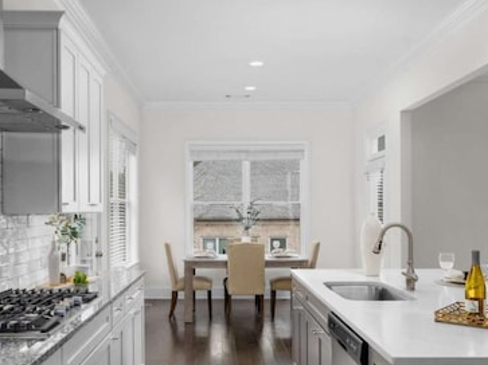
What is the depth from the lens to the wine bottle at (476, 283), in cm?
220.7
